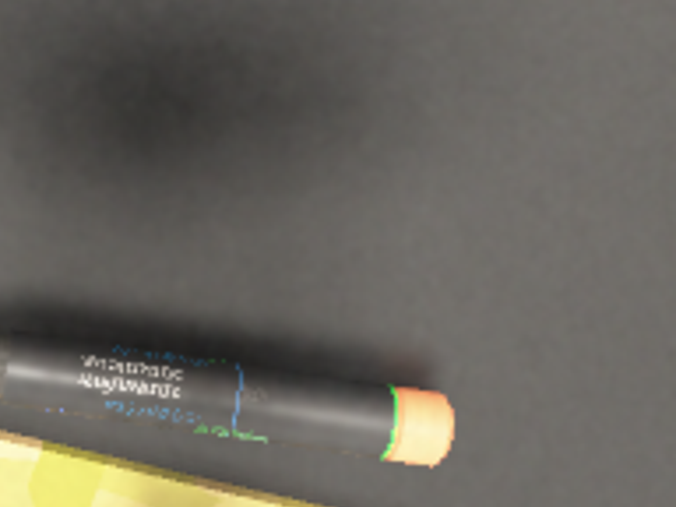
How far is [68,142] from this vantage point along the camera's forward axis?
0.146m

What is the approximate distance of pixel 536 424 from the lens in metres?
0.179

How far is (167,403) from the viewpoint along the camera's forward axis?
0.505 ft

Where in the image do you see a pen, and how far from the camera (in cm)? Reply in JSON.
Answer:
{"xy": [188, 392], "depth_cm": 15.5}

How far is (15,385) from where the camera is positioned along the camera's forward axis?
0.148 meters

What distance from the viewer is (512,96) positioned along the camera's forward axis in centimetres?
15.5
